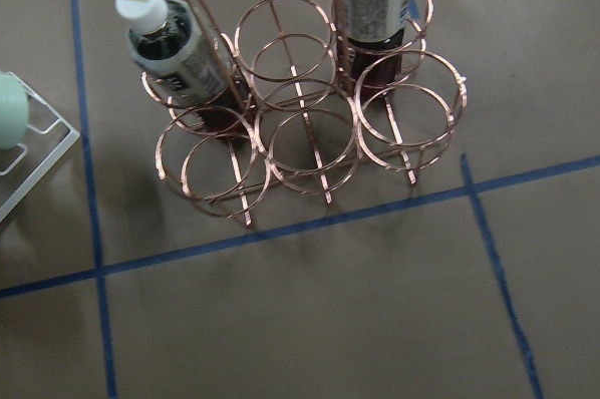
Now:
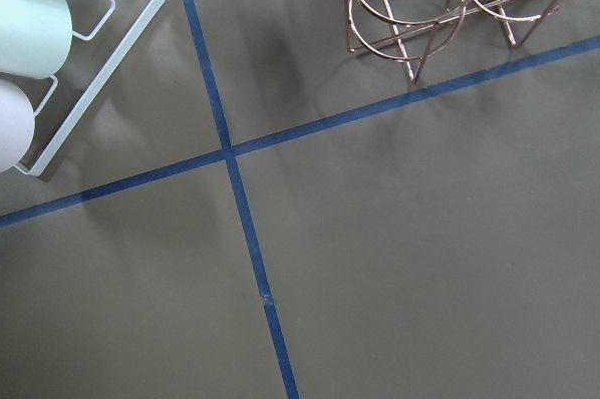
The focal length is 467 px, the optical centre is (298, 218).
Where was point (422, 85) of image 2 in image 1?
[256, 230]
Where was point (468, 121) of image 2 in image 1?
[289, 262]
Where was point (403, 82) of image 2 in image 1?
[242, 227]
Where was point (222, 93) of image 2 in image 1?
[102, 223]
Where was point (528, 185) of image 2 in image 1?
[332, 320]
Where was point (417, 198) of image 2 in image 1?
[244, 324]
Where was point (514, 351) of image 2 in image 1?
out of view
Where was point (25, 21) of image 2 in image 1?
out of view
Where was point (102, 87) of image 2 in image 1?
[11, 211]
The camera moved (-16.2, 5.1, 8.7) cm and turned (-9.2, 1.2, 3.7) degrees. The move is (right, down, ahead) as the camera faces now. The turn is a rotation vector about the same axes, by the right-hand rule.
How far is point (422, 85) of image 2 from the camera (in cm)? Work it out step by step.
In image 1: (256, 230)
Lens distortion: small
Without the rotation = (256, 230) rotated by (9.2, -1.2, -3.7) degrees = (244, 158)
Shift in x = 244 - 422 = -178 px
Pixels from centre = 244 - 298 = -54 px
Depth = (focal length * move right - pixels from centre * move ahead) / shift = (467 * (-16.2) - (-54) * 8.7) / (-178) = (-7565.4 - (-469.8)) / (-178) = -7095.6 / (-178) = 39.9 cm
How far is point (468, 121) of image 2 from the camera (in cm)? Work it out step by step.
In image 1: (289, 262)
Lens distortion: small
Without the rotation = (289, 262) rotated by (9.2, -1.2, -3.7) degrees = (280, 188)
Shift in x = 280 - 468 = -188 px
Pixels from centre = 280 - 298 = -18 px
Depth = (focal length * move right - pixels from centre * move ahead) / shift = (467 * (-16.2) - (-18) * 8.7) / (-188) = (-7565.4 - (-156.6)) / (-188) = -7408.8 / (-188) = 39.4 cm
